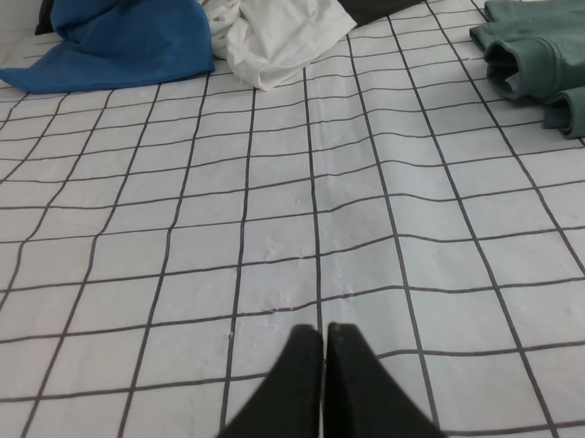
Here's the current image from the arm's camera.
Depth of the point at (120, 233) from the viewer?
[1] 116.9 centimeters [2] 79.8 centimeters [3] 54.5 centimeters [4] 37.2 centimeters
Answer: [4] 37.2 centimeters
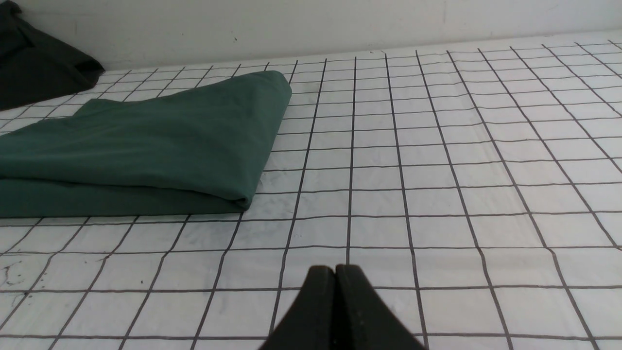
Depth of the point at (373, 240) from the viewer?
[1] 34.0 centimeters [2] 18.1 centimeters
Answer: [1] 34.0 centimeters
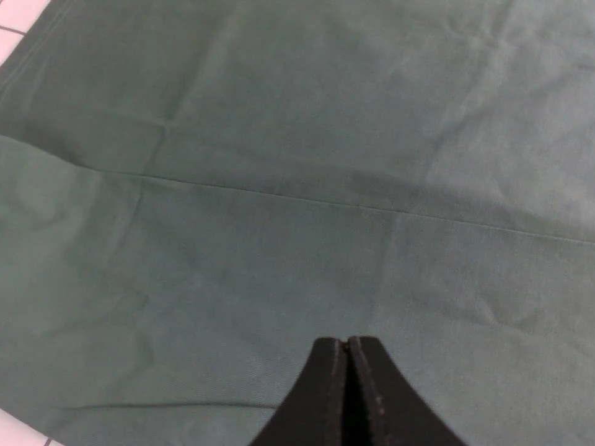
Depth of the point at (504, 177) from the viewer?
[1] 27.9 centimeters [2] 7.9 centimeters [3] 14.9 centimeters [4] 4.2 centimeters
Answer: [1] 27.9 centimeters
